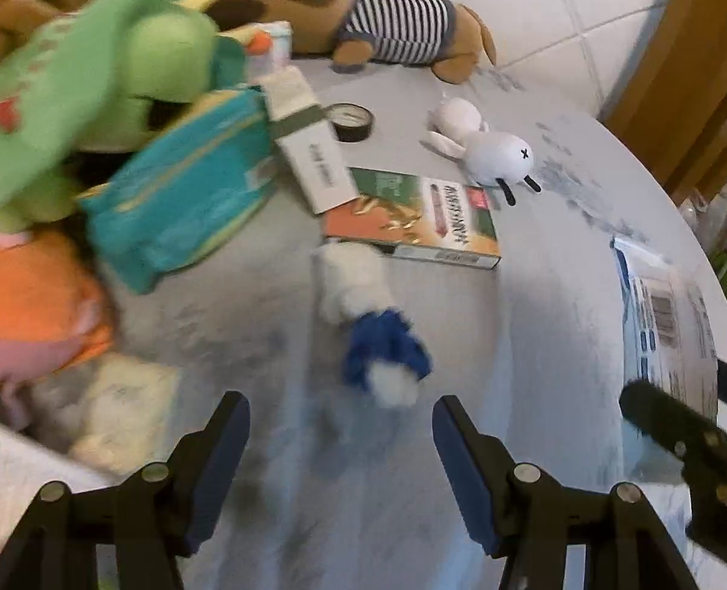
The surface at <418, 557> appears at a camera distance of 18.1 cm.
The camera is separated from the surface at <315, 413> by 22.0 cm.
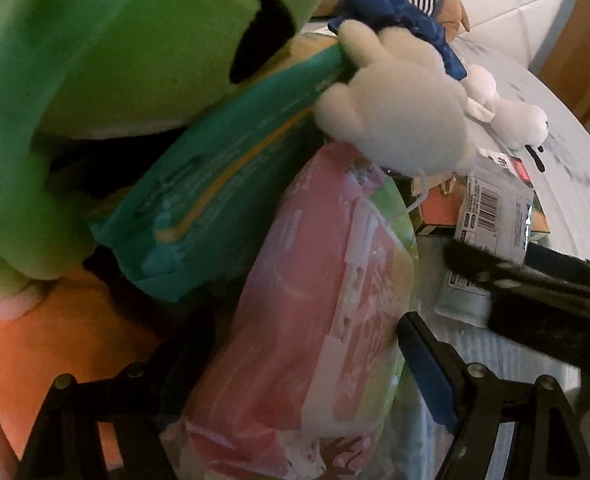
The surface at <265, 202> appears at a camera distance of 9.7 cm.
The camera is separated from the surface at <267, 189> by 9.5 cm.
